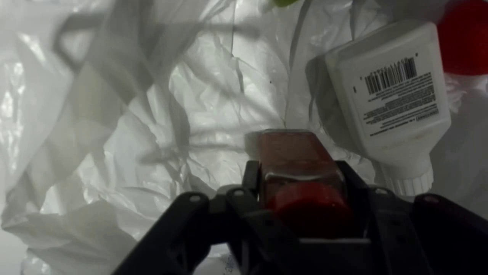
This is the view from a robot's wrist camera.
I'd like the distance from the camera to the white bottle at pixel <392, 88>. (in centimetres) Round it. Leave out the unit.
16
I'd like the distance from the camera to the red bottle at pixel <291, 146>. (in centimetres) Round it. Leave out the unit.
17
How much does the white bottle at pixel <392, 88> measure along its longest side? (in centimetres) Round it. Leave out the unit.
9
